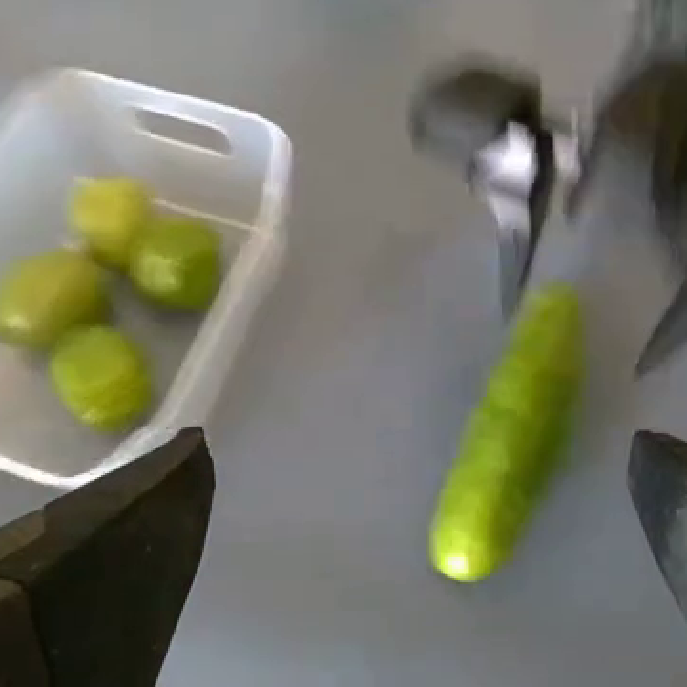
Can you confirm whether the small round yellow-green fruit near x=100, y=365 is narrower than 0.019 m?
Nope

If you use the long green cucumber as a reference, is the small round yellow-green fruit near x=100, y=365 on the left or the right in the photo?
Left

